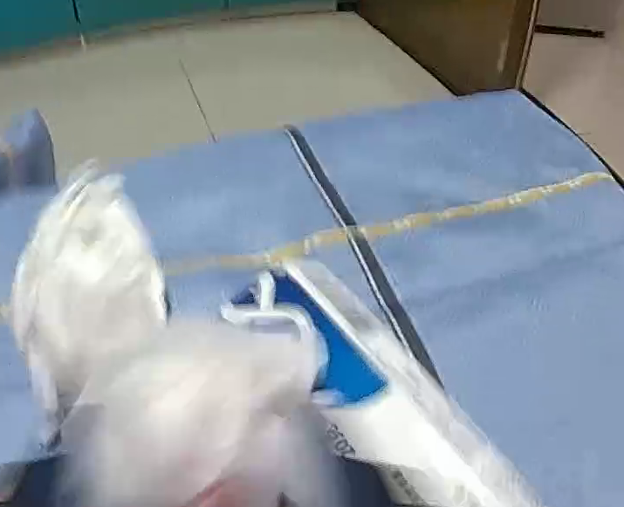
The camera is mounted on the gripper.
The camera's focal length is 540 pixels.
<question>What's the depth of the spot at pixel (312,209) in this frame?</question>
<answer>23.3 cm</answer>
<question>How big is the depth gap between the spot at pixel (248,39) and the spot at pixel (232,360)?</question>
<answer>128.7 cm</answer>
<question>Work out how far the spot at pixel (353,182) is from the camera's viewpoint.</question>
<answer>24.8 cm</answer>
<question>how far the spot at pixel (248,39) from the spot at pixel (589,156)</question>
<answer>127.6 cm</answer>
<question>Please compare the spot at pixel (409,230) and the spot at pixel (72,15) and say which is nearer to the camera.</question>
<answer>the spot at pixel (409,230)</answer>
